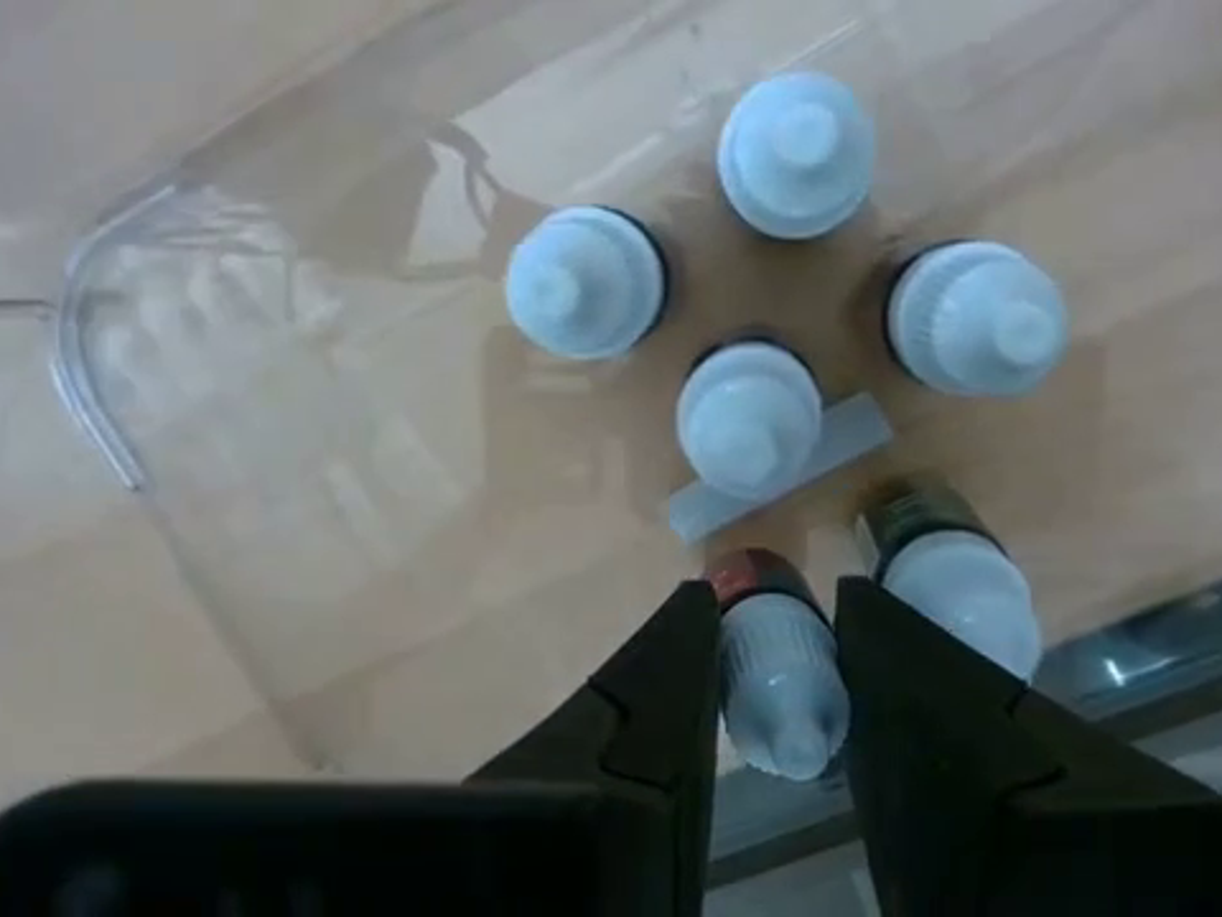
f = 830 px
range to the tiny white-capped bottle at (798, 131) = 8 cm.
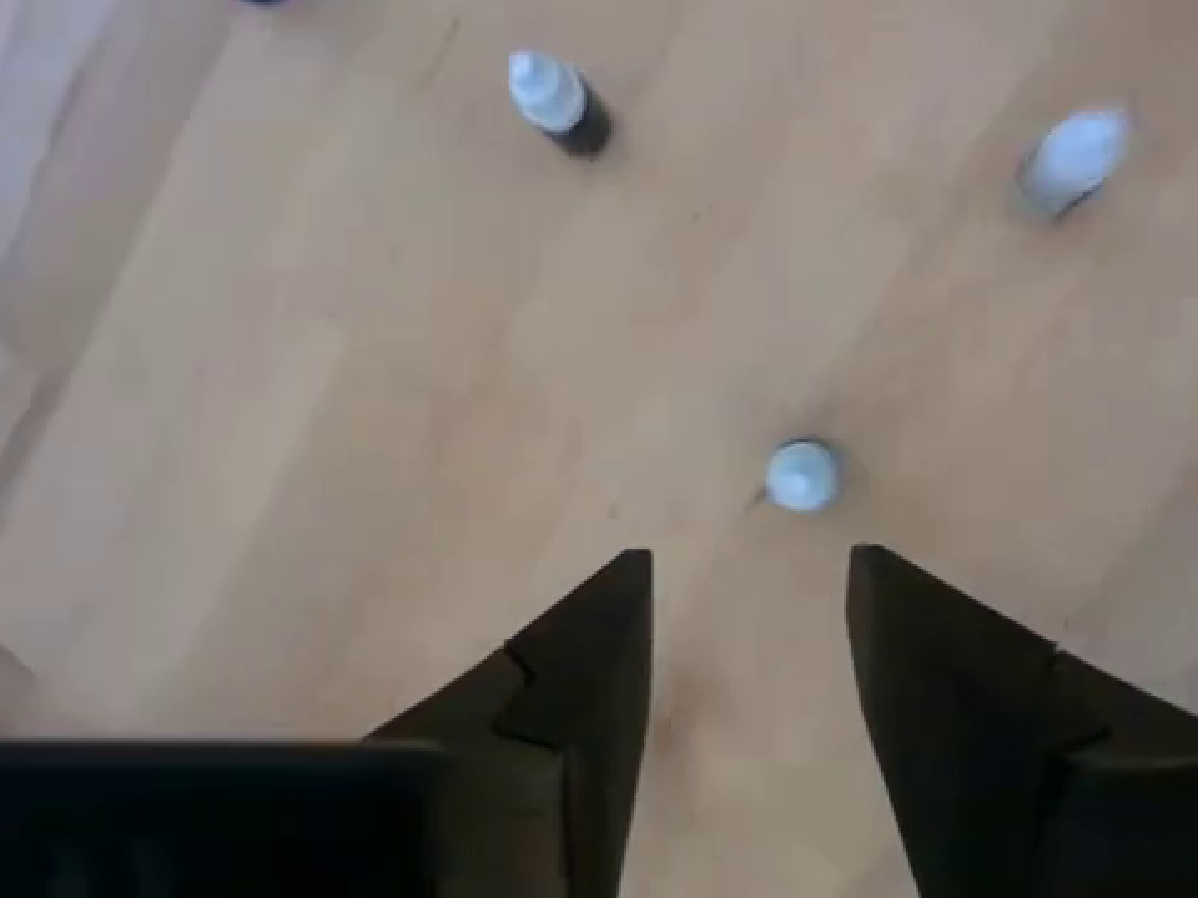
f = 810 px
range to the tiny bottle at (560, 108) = 21 cm.
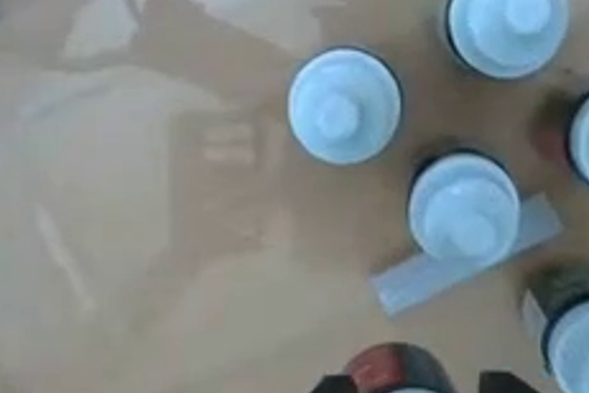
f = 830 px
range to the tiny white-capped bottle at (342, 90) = 13 cm.
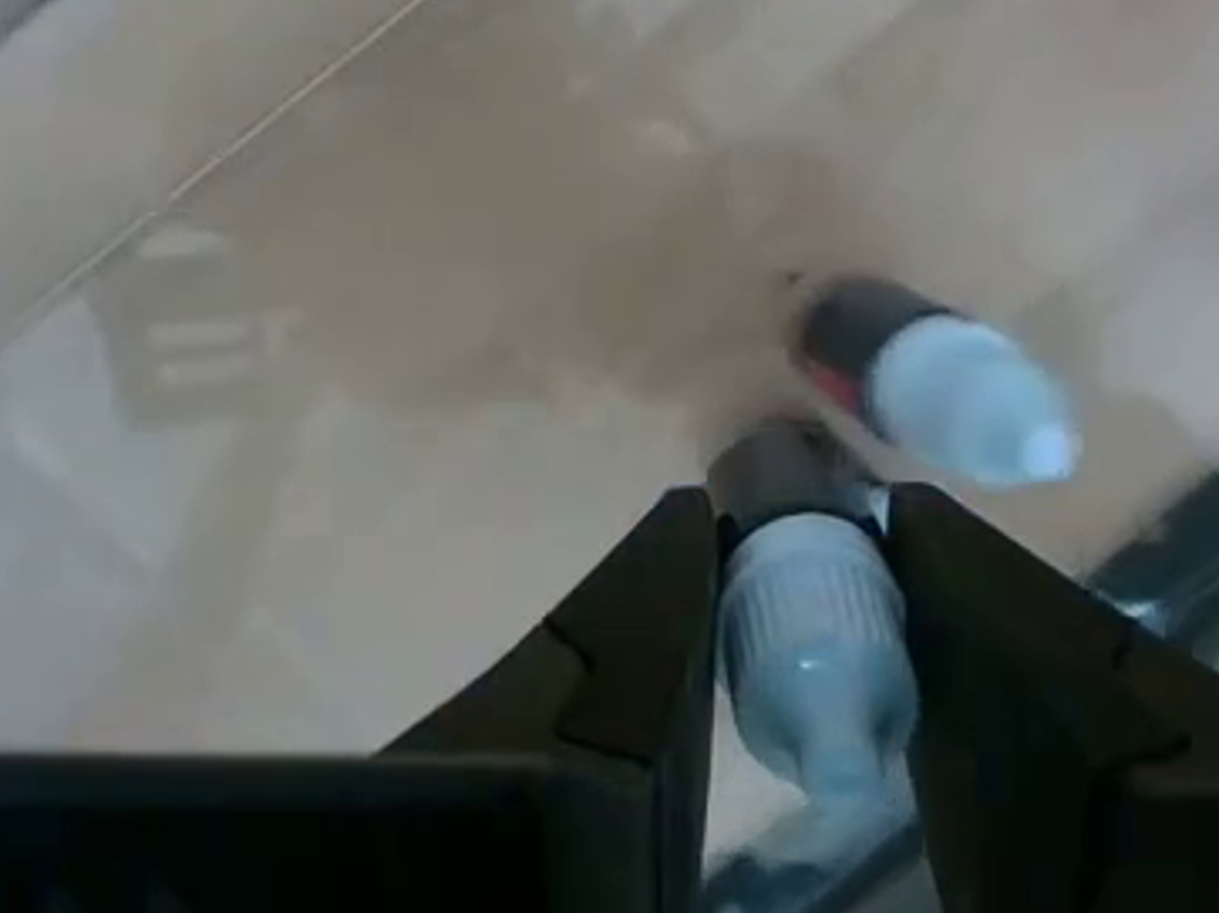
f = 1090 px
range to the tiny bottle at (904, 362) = 13 cm.
